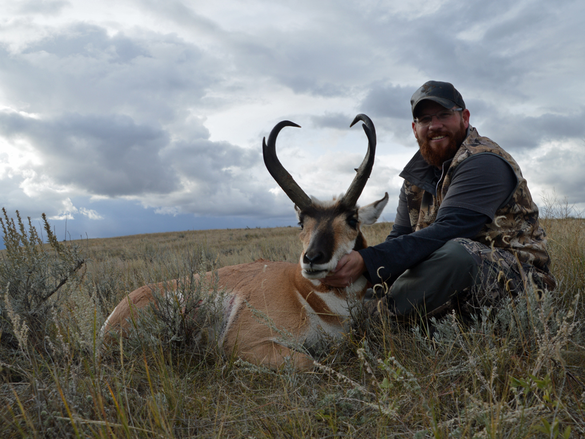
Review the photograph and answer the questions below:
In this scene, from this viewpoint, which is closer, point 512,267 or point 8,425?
point 8,425

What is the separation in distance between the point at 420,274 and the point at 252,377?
1.82 metres

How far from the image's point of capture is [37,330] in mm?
3471

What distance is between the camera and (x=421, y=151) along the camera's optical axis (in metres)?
4.65

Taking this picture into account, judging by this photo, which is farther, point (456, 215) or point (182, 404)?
point (456, 215)

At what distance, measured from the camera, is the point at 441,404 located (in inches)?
85.5

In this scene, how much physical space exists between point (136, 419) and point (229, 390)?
0.76 m

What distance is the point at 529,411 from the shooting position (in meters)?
1.71

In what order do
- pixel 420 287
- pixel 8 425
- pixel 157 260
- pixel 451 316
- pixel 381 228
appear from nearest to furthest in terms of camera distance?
pixel 8 425 < pixel 451 316 < pixel 420 287 < pixel 157 260 < pixel 381 228

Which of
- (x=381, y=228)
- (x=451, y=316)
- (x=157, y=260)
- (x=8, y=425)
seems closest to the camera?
(x=8, y=425)

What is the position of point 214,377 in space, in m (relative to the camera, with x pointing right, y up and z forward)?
(-0.65, -1.31, 2.91)

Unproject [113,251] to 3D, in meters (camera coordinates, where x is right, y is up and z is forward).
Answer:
(-9.39, -1.66, 18.33)

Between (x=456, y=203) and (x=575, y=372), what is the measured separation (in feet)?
5.49

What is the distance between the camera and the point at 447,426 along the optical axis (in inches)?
69.9

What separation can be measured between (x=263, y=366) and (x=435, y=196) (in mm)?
2890

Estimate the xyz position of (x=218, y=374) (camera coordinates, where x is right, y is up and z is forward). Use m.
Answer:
(-0.62, -1.30, 2.94)

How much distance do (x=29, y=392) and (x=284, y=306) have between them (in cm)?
215

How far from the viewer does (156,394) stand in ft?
8.02

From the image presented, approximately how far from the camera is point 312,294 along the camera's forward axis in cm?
366

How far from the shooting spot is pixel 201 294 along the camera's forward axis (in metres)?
3.58

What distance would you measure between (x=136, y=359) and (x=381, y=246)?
95.3 inches

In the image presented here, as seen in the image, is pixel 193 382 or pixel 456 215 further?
pixel 456 215

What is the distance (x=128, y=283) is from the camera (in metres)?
6.89
